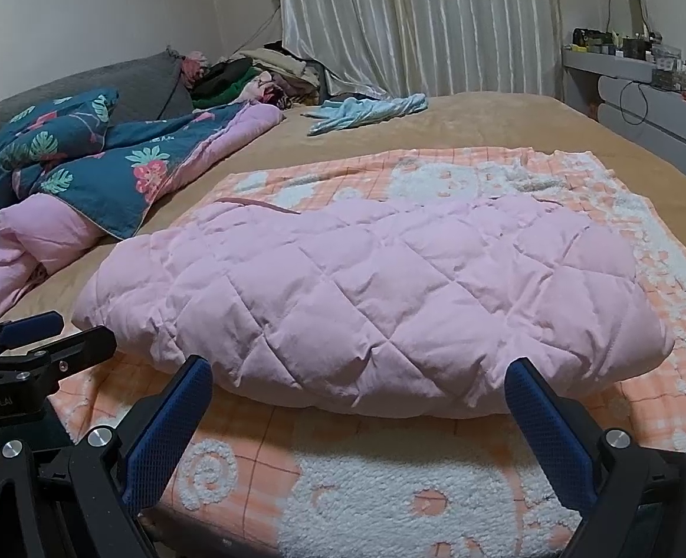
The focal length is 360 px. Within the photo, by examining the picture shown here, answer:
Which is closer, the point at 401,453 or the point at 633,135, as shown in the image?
the point at 401,453

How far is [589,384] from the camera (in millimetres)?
194

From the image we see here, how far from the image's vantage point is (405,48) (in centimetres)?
240.5

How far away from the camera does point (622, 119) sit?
1.478m

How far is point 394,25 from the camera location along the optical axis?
7.535 ft

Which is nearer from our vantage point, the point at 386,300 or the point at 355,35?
the point at 386,300

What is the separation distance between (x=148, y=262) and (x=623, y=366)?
455mm

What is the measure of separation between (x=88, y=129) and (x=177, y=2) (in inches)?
86.19

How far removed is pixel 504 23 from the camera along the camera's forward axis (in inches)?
82.45

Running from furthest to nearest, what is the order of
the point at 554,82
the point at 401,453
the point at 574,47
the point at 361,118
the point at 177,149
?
the point at 554,82 > the point at 574,47 > the point at 361,118 > the point at 177,149 > the point at 401,453

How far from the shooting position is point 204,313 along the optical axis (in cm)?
29.0

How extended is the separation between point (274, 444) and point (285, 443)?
0.010m

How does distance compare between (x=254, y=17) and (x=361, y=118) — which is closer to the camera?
(x=361, y=118)

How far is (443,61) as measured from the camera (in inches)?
95.01

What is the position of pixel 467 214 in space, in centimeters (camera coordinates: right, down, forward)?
(13.2, -6.8, 36.3)

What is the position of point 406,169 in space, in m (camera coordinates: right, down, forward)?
(0.144, -0.247, 0.787)

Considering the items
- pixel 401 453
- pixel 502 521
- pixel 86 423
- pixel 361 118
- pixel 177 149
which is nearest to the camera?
pixel 502 521

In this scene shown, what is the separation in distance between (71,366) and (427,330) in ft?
0.721

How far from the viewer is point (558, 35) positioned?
6.650 ft

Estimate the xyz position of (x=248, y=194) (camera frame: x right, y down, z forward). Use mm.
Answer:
(-231, -202, 841)

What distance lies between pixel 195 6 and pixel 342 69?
145.5 cm

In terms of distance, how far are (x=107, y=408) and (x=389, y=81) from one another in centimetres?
291.9

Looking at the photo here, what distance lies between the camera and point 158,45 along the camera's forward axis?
1963 millimetres
